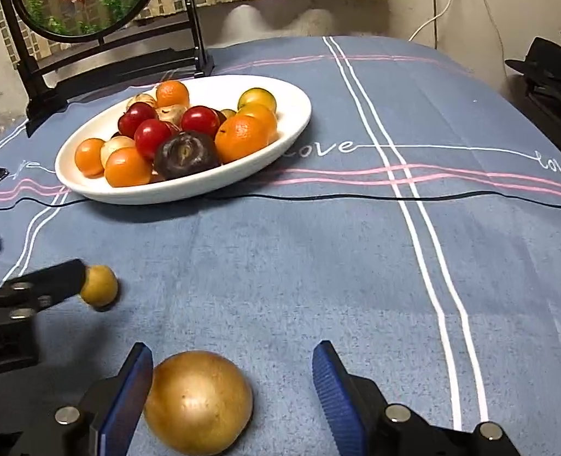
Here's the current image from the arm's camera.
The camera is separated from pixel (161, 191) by 0.216 m.
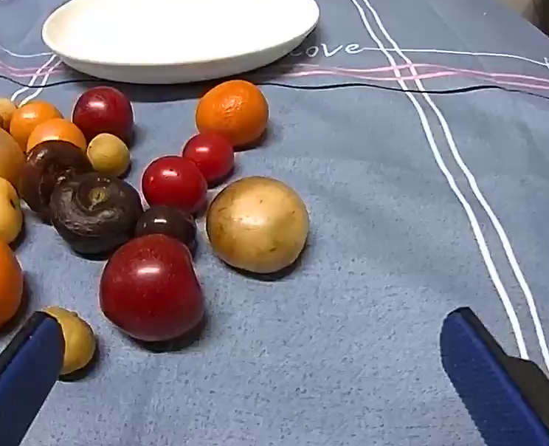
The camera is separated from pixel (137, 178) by 0.253 m.
